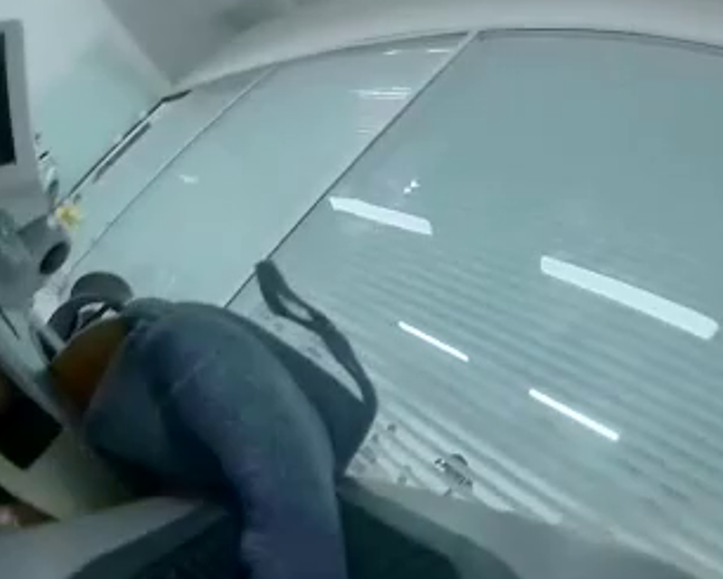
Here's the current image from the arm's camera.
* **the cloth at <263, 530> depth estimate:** 0.076 metres
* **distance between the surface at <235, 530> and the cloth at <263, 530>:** 0.008 metres
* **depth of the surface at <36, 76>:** 1.992 metres
